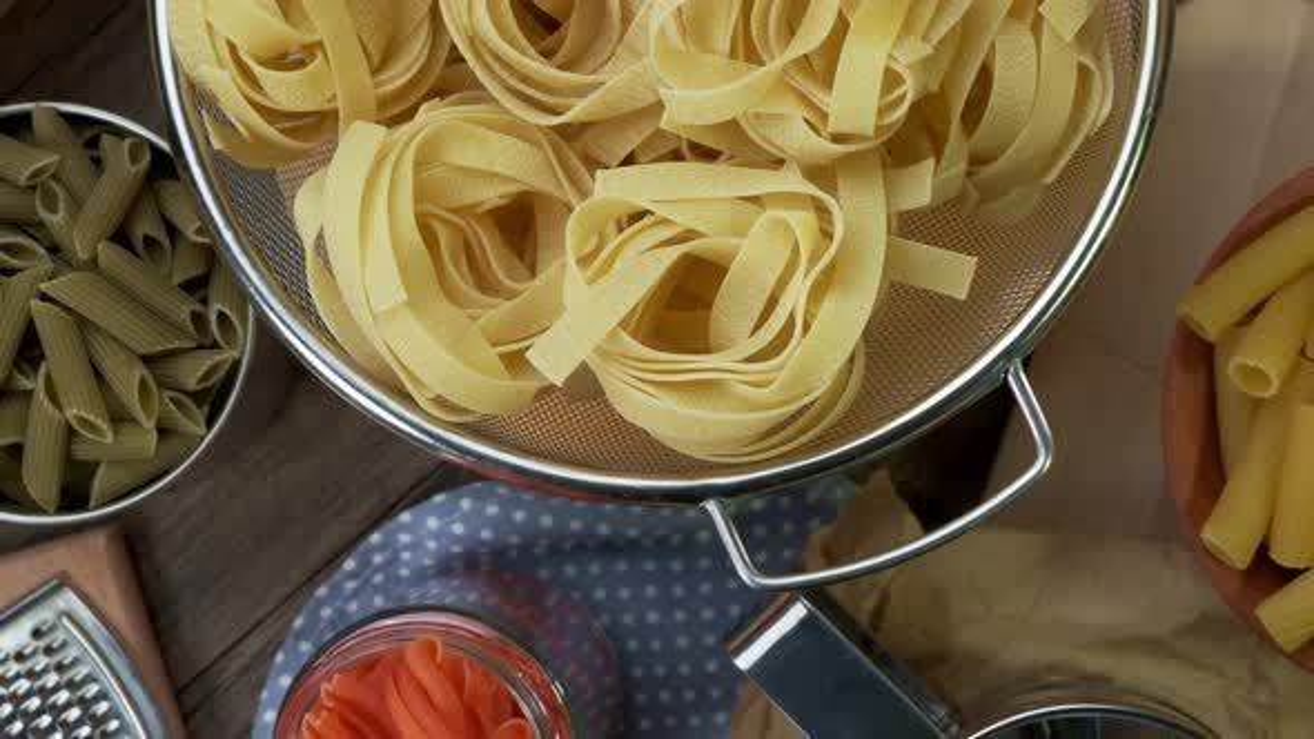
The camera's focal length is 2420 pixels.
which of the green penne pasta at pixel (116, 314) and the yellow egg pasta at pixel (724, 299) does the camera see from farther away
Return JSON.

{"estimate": "green penne pasta"}

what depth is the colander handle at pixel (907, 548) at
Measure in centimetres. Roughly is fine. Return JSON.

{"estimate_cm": 47}

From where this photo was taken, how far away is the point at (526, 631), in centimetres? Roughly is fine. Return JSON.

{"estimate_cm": 58}

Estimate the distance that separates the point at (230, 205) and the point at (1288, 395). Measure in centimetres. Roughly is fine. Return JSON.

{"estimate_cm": 23}

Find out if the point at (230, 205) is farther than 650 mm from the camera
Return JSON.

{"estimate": false}

